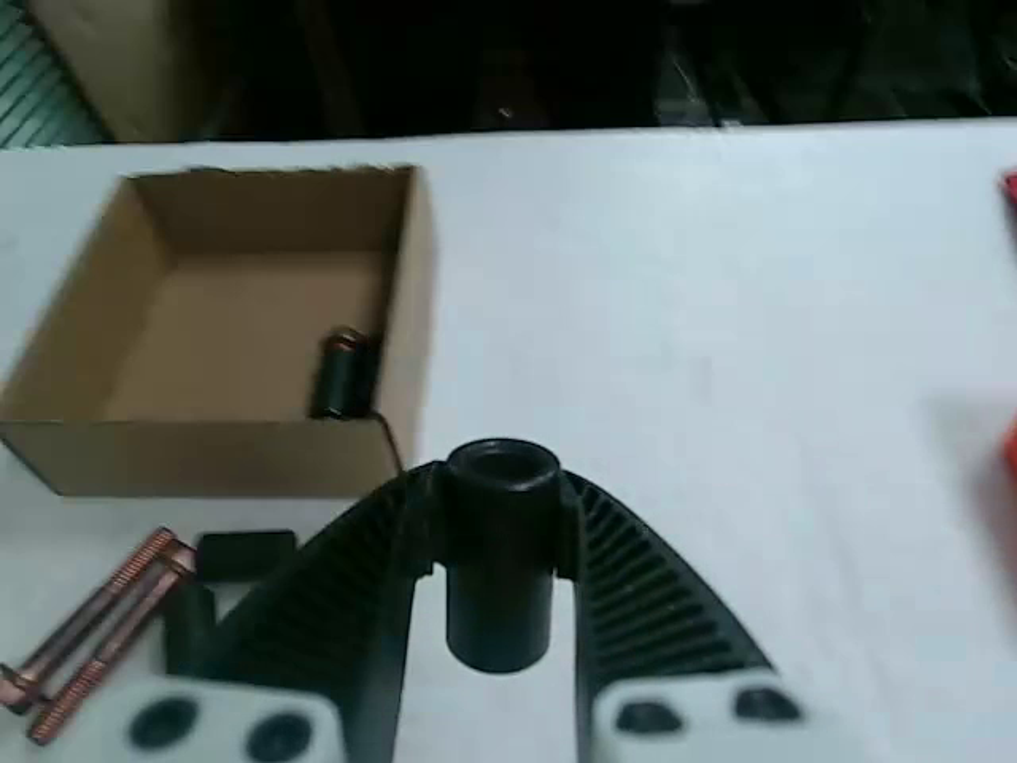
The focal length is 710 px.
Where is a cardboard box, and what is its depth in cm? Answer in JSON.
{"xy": [164, 374], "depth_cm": 34.6}
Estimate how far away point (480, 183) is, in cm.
39.2
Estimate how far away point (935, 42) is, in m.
1.888
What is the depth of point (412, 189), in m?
0.345
